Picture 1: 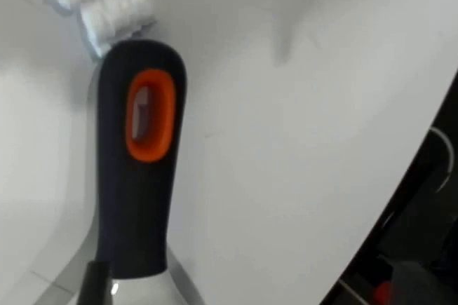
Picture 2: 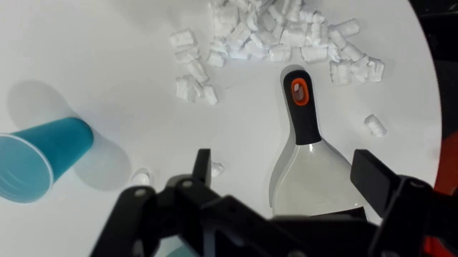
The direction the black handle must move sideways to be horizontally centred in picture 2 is left.
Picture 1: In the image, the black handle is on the left.
